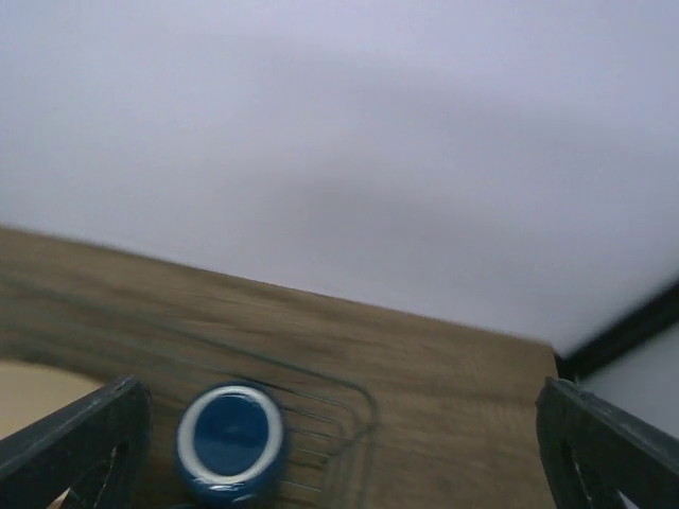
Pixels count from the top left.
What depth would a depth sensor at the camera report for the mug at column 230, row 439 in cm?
30.3 cm
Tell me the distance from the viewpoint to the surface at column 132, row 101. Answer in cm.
34.8 cm
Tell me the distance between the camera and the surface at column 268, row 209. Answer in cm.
42.3 cm
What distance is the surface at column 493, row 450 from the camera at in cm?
44.1 cm
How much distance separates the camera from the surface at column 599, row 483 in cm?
7.7 cm
